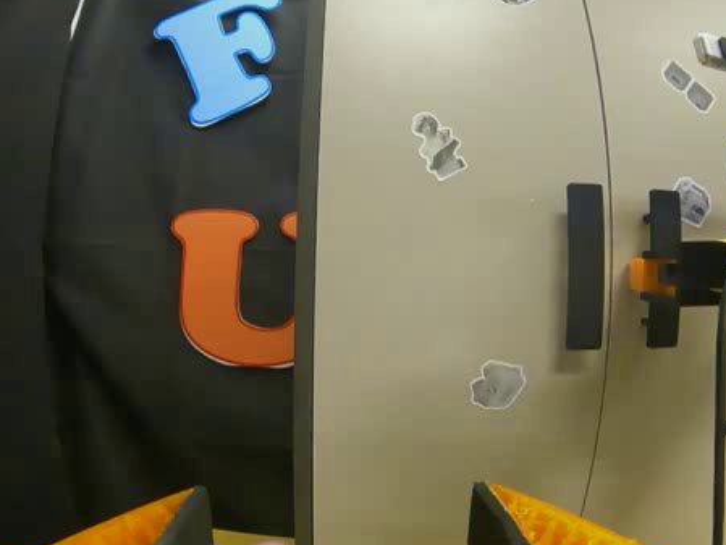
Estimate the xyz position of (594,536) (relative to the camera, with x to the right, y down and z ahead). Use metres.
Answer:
(0.058, 0.075, 0.105)

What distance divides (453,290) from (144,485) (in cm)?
78.9

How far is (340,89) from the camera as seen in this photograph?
399mm

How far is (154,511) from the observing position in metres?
0.125

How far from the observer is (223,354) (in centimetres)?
84.4

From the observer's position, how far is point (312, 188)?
39.9cm

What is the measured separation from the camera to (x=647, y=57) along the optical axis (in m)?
0.392

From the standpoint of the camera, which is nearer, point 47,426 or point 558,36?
point 558,36

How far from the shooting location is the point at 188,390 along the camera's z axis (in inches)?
33.01

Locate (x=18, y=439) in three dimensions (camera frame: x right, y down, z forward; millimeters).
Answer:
(-560, 309, 666)

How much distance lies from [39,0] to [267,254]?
0.697m

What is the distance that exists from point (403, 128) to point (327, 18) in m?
0.136

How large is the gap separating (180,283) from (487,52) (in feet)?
2.138

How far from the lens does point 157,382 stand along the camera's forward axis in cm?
83.4

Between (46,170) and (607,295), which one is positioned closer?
(607,295)

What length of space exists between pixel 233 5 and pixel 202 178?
402mm

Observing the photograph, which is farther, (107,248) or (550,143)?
(107,248)

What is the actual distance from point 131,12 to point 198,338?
2.455 ft

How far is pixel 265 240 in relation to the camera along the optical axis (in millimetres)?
846

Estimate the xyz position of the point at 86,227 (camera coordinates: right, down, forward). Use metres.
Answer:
(-0.486, -0.090, 0.814)

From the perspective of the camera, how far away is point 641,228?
0.394 metres
